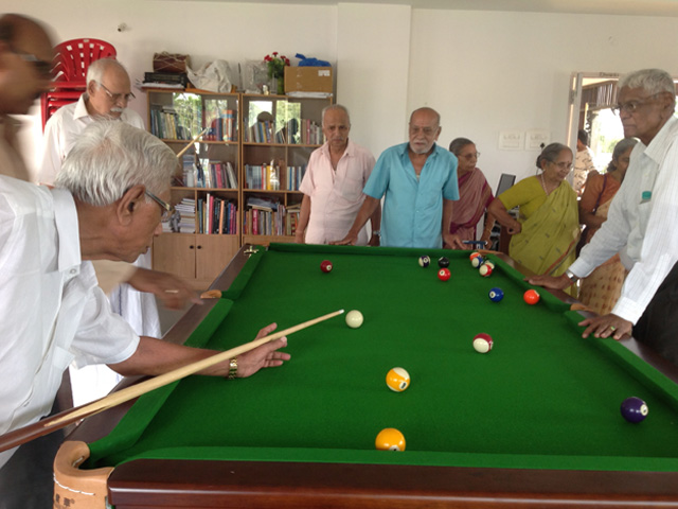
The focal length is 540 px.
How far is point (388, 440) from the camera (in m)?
1.013
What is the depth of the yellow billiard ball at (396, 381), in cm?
129.4
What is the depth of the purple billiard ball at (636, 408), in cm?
116.7
